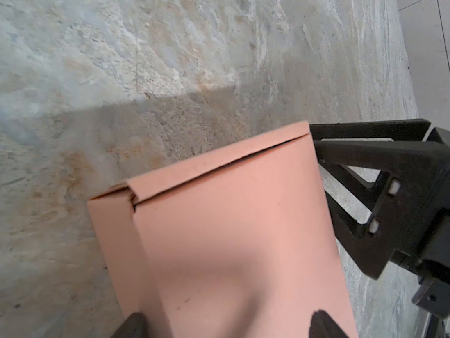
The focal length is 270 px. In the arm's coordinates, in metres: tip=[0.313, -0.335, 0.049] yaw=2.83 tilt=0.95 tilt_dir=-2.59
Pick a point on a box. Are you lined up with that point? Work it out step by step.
Box: at (231, 246)
Going straight down, the gripper lands at: (225, 327)
Error right in the picture ≈ 0.002 m
Error up in the picture ≈ 0.025 m
Picture right, in the arm's axes = (cos(yaw), sin(yaw)) = (cos(2.83), sin(2.83)) = (-0.952, 0.307)
Picture up, in the arm's axes = (-sin(yaw), cos(yaw)) = (-0.307, -0.952)
Move = error right × picture right + error up × picture up = 0.002 × (-0.952, 0.307) + 0.025 × (-0.307, -0.952) = (-0.010, -0.023) m
New position = tip + move = (0.313, -0.335) + (-0.010, -0.023) = (0.303, -0.358) m
Distance to move = √((-0.010)² + (-0.023)²) = 0.025 m
Lined up (within 0.02 m)? 0.025 ≥ 0.02, so no
